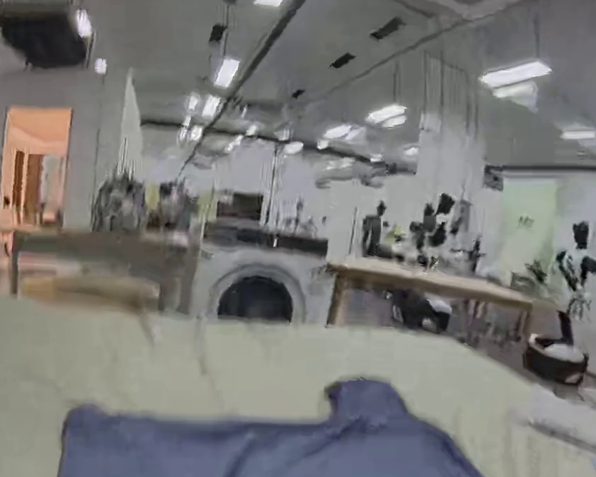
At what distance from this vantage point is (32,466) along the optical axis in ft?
1.090

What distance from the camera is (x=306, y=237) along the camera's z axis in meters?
1.853

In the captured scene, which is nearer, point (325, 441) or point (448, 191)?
point (325, 441)

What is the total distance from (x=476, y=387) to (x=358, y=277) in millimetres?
995

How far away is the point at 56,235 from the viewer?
1526 millimetres

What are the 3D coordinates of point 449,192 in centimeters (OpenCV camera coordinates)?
(275.2, -89.3, 719.5)

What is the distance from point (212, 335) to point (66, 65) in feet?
21.407

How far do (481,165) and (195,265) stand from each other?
23.183 feet

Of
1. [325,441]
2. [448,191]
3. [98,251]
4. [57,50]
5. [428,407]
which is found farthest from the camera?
[448,191]

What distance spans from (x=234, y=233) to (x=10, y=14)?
4.972m

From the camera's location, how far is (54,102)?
5.591 meters

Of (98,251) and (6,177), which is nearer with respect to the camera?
(98,251)

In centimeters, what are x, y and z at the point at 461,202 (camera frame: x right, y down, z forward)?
(300.3, -73.0, 723.9)

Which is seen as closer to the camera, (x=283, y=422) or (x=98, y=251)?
(x=283, y=422)

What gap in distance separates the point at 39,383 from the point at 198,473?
1.051ft

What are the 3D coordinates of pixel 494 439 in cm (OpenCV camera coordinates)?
(43.2, 36.4, 72.0)

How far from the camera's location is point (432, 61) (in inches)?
285.46

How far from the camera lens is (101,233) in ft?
5.278

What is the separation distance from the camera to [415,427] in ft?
2.218

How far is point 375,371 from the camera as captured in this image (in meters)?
0.981

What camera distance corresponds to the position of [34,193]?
559.3cm

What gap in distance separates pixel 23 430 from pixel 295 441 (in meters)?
0.398

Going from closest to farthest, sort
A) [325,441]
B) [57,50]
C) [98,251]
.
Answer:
[325,441], [98,251], [57,50]
